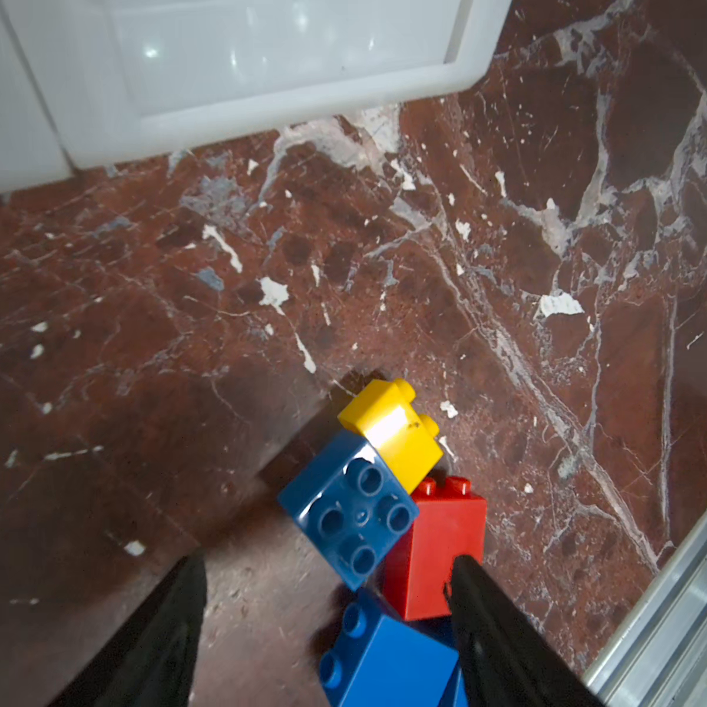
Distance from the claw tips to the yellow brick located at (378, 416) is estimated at 5 centimeters.
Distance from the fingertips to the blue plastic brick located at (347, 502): 3 centimeters.
